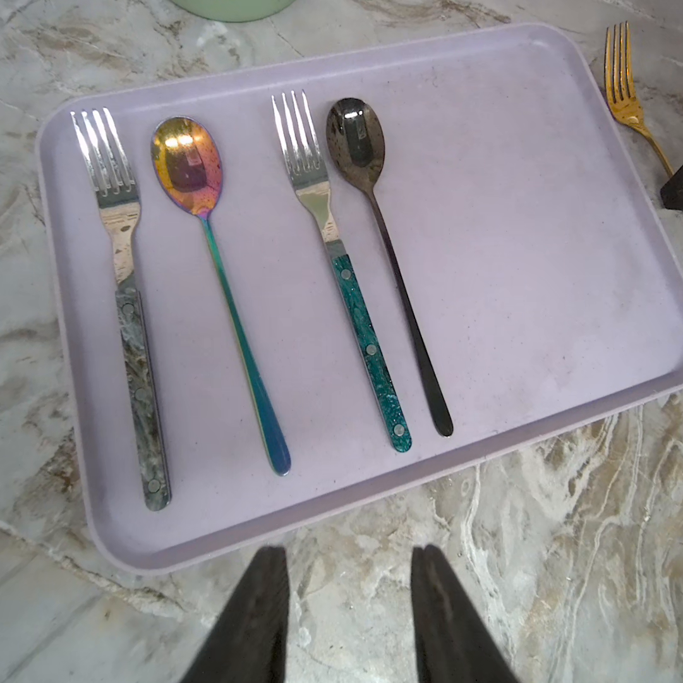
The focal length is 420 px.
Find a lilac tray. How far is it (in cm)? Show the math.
Location: (544, 259)
Edge pixels: (67, 353), (636, 170)
Apparent size = √((636 - 67)² + (353 - 170)²) = 598 px
Real size ≈ 38.8 cm
Depth = focal length · real size / apparent size = 420 · 38.8 / 598 = 27.3 cm
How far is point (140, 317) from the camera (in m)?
0.239
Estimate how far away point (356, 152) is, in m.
0.272
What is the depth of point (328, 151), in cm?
28.7
